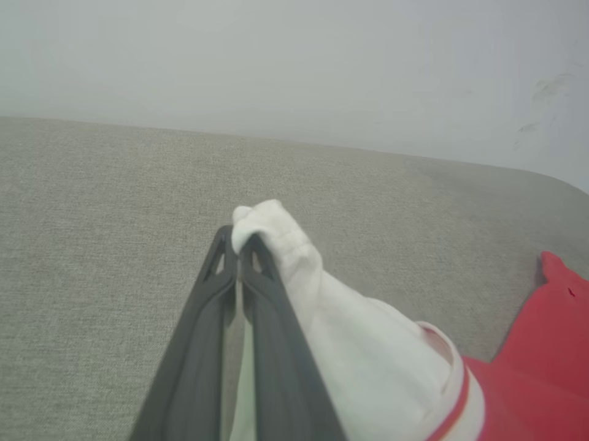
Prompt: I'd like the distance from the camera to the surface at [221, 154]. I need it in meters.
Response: ~0.347 m.

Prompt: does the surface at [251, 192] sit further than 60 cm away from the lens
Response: No.

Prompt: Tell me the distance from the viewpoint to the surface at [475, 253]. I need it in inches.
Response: ~12.3 in.

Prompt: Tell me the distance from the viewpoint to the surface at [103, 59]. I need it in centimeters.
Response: ~43.8 cm.

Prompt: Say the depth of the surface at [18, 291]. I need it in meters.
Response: ~0.165 m.

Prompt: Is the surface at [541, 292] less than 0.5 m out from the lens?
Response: Yes.

